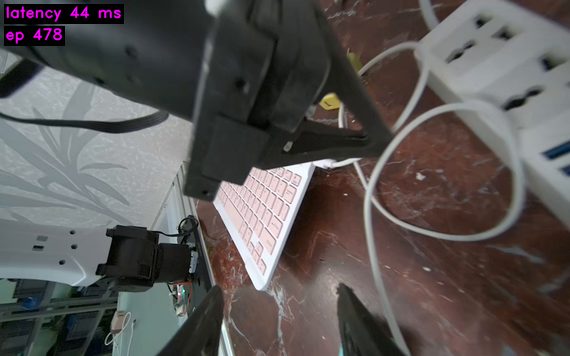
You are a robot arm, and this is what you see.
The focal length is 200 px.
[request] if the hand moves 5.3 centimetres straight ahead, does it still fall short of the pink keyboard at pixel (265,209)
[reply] Yes
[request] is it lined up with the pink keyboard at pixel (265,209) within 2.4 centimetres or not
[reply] No
